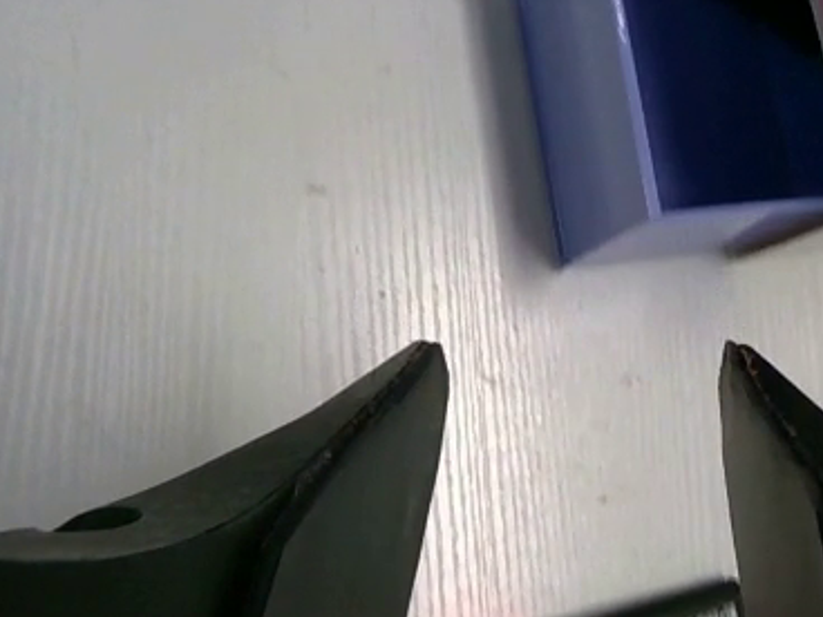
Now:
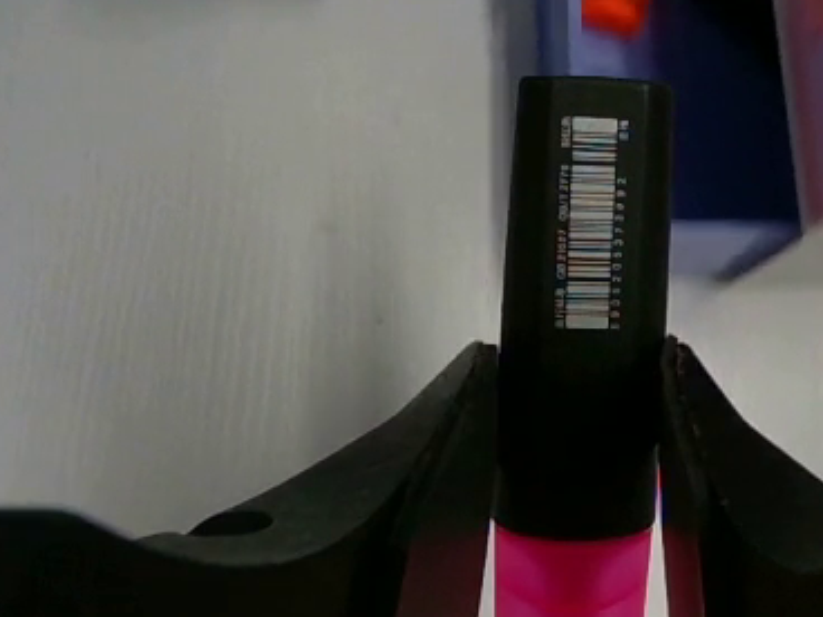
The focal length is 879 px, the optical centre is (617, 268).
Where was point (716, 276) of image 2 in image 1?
[727, 248]
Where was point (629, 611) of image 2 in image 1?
moved
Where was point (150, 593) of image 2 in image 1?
on the gripper
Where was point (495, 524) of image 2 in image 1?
on the gripper
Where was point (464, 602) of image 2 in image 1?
on the gripper
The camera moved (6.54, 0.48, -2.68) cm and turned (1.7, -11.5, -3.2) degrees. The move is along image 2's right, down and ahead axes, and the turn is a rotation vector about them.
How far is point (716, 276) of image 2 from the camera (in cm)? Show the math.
Same point in image 1: (727, 248)
Lens distortion: small
Without the rotation = (727, 248) rotated by (-1.7, 11.5, 3.2) degrees = (914, 285)
Shift in x = 914 - 716 = 198 px
Pixels from centre = 914 - 617 = 297 px
Depth = (focal length * move right - pixels from centre * move ahead) / shift = (879 * 6.54 - 297 * (-2.68)) / 198 = (5748.66 - (-795.96)) / 198 = 6544.62 / 198 = 33.1 cm
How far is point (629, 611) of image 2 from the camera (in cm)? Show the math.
Same point in image 1: it moved, so can't triangulate
Depth by eye: about 13.8 cm
